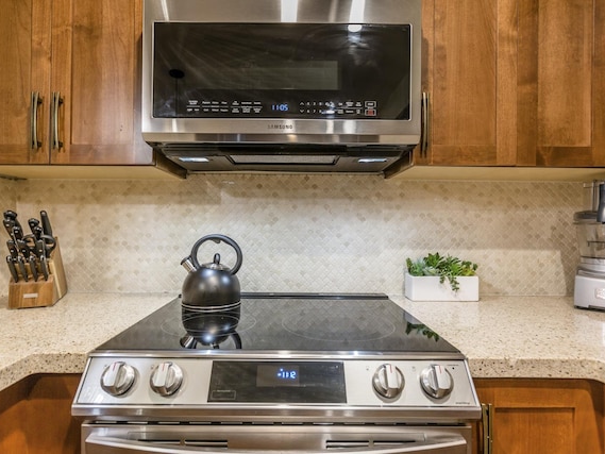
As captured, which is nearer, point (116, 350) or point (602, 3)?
point (116, 350)

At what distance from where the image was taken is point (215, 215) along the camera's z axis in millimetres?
1508

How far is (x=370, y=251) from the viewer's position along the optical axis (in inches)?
59.7

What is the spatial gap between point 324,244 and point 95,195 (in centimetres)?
94

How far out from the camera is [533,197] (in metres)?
1.53

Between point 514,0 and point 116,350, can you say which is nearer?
point 116,350

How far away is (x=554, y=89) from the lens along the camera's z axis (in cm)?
118

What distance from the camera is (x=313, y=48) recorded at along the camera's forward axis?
1.08m

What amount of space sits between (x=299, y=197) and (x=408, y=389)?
2.92 feet

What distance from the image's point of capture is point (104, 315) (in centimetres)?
115

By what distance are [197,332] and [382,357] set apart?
18.8 inches

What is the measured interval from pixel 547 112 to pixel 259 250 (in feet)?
3.55

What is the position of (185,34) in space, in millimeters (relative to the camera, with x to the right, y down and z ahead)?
(-335, -550, 1074)

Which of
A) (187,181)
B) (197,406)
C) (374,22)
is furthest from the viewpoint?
(187,181)

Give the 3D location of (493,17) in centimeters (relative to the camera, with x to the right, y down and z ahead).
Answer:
(59, -64, 117)

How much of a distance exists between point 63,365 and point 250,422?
0.44m

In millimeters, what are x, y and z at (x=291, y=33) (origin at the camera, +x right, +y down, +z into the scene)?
(-31, -553, 1078)

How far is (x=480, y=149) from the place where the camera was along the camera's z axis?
1.17 m

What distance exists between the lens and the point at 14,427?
823mm

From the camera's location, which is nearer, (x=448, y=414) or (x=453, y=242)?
(x=448, y=414)

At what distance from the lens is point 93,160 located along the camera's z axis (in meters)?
1.15

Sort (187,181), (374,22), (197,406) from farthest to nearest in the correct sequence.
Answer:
(187,181) > (374,22) > (197,406)

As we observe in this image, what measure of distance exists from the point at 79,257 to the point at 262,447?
1.13m
